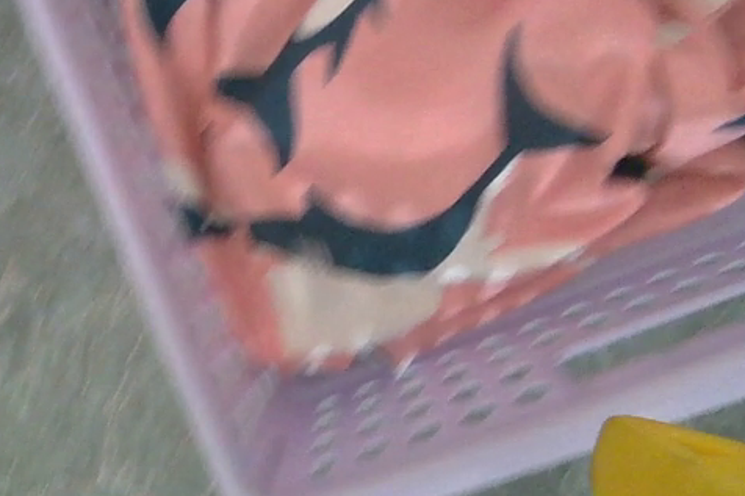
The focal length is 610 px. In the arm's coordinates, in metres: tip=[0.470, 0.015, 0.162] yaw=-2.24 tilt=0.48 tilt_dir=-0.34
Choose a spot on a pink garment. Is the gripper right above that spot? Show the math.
Pink garment: pixel (406, 143)
Where the gripper would land: (338, 331)
Error right in the image ~ 0.019 m
Error up in the image ~ 0.055 m
Image right, in the arm's axes = (cos(yaw), sin(yaw)) = (cos(-2.24), sin(-2.24)) = (-0.620, -0.784)
Image up, in the arm's axes = (-sin(yaw), cos(yaw)) = (0.784, -0.620)
Move = error right * image right + error up * image up = 0.019 * (-0.620, -0.784) + 0.055 * (0.784, -0.620) = (0.031, -0.049) m
Target = tip + move = (0.470, 0.015) + (0.031, -0.049) = (0.501, -0.034) m
Length of the move = sqrt(0.031**2 + (-0.049)**2) = 0.058 m
Lined up (within 0.02 m)? 0.058 >= 0.02, so no
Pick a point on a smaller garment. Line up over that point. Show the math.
Smaller garment: pixel (406, 111)
Where the gripper would land: (338, 331)
Error right in the image ~ 0.019 m
Error up in the image ~ 0.063 m
Image right, in the arm's axes = (cos(yaw), sin(yaw)) = (cos(-2.24), sin(-2.24)) = (-0.620, -0.784)
Image up, in the arm's axes = (-sin(yaw), cos(yaw)) = (0.784, -0.620)
Move = error right * image right + error up * image up = 0.019 * (-0.620, -0.784) + 0.063 * (0.784, -0.620) = (0.038, -0.054) m
Target = tip + move = (0.470, 0.015) + (0.038, -0.054) = (0.508, -0.039) m
Length of the move = sqrt(0.038**2 + (-0.054)**2) = 0.066 m
Lined up already (within 0.02 m)? 0.066 >= 0.02, so no
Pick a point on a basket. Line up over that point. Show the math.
Basket: pixel (437, 457)
Where the gripper would land: (338, 331)
Error right in the image ~ 0.026 m
Error up in the image ~ -0.024 m
Image right, in the arm's axes = (cos(yaw), sin(yaw)) = (cos(-2.24), sin(-2.24)) = (-0.620, -0.784)
Image up, in the arm's axes = (-sin(yaw), cos(yaw)) = (0.784, -0.620)
Move = error right * image right + error up * image up = 0.026 * (-0.620, -0.784) + (-0.024) * (0.784, -0.620) = (-0.035, -0.006) m
Target = tip + move = (0.470, 0.015) + (-0.035, -0.006) = (0.435, 0.009) m
Length of the move = sqrt((-0.035)**2 + (-0.006)**2) = 0.036 m
Lined up already (within 0.02 m)? 0.036 >= 0.02, so no
